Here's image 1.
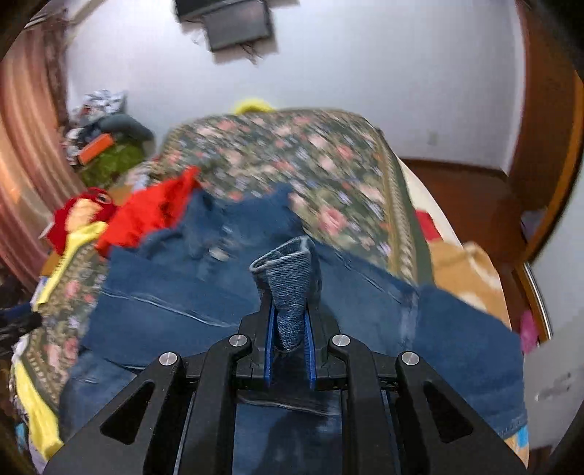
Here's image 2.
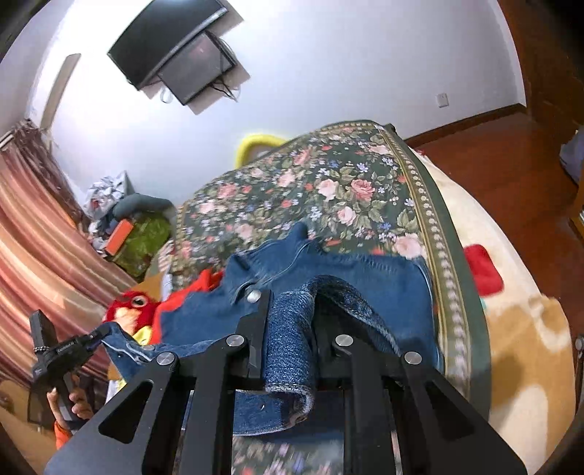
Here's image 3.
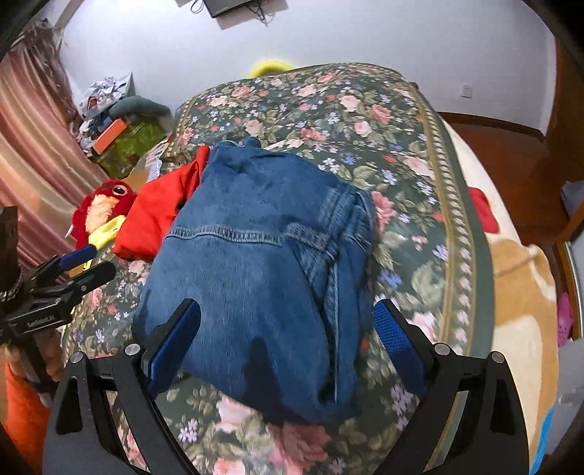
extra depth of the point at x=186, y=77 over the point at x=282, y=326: 0.989m.
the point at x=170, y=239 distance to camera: 0.221m.
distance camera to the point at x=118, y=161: 1.236m.
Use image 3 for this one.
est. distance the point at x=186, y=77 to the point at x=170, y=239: 1.566m.
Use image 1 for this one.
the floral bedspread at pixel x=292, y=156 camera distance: 0.522m.
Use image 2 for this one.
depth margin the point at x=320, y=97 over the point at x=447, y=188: 0.748m.
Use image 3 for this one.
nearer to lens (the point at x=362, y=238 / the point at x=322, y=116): The point at x=362, y=238.
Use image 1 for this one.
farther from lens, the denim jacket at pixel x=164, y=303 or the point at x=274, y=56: The point at x=274, y=56.
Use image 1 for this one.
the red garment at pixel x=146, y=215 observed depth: 0.437m.
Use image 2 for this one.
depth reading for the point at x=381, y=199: 0.408m.
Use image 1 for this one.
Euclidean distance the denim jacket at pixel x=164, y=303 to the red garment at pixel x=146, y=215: 0.281m.
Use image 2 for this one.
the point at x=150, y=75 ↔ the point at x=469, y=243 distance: 1.598m.
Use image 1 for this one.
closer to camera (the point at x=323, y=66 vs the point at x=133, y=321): The point at x=133, y=321.
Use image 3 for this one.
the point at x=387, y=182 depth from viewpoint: 0.285m.
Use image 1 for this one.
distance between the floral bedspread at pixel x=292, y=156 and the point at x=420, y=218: 0.327m.
